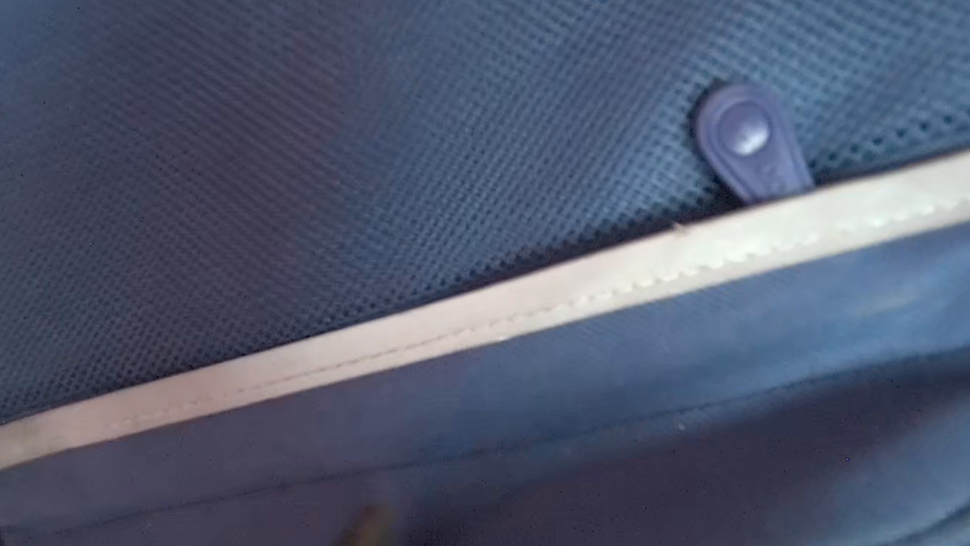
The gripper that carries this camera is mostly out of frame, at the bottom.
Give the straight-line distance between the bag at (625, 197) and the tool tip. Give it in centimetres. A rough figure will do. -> 6 cm in a straight line.
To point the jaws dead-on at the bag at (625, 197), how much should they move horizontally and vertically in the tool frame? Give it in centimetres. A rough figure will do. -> Move 2 cm right and 6 cm up.
